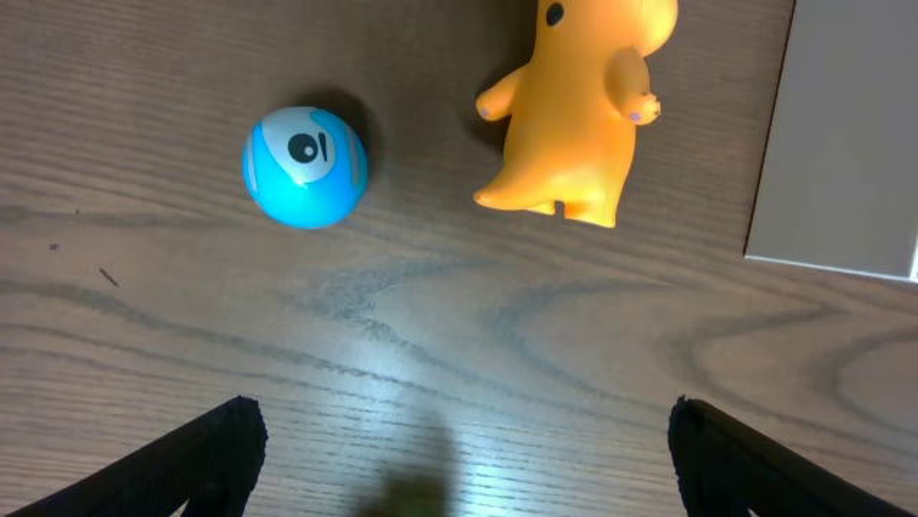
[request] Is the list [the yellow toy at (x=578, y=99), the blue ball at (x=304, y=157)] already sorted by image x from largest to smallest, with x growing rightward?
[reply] Yes.
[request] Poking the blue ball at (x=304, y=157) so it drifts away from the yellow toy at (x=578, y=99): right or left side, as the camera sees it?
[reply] Right.
